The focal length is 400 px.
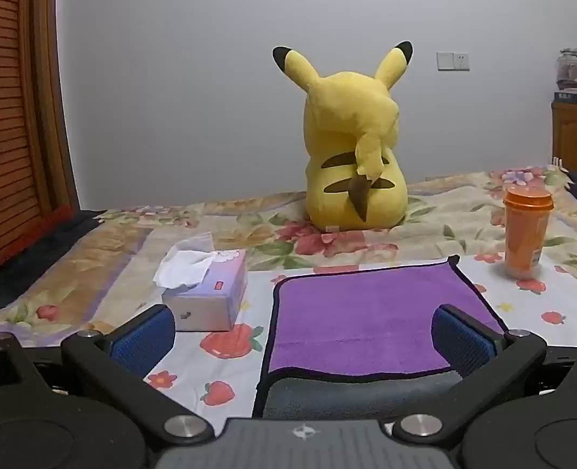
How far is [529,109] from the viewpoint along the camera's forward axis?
176.1 centimetres

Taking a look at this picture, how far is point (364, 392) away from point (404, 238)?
20.31 inches

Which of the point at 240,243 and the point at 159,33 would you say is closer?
the point at 240,243

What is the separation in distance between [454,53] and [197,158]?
1372mm

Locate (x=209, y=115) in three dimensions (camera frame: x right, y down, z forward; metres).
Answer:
(-0.382, -0.563, 1.824)

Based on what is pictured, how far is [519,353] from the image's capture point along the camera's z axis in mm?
79

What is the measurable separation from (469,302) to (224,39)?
1.655m

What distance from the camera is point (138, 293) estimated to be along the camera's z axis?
66.3cm

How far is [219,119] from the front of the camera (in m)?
1.831

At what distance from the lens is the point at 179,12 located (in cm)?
165.0

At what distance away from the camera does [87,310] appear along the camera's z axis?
60.0 cm

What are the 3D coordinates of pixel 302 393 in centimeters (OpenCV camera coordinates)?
(1.2, 14.8, 35.1)

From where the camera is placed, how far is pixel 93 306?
613 millimetres

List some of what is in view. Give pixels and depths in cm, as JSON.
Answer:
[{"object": "grey underside", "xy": [356, 397], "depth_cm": 34.7}, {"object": "tissue box", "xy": [209, 290], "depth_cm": 50.8}, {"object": "purple towel", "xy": [367, 317], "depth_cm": 51.4}, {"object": "orange lidded cup", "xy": [525, 234], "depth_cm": 53.3}, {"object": "yellow plush toy", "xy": [353, 151], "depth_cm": 85.7}]

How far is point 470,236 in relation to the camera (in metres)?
0.791

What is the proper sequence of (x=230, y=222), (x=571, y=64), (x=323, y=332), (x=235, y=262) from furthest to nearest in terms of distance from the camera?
(x=571, y=64), (x=230, y=222), (x=235, y=262), (x=323, y=332)

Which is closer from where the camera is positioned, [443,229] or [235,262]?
[235,262]

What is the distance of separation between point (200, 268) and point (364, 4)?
5.351 feet
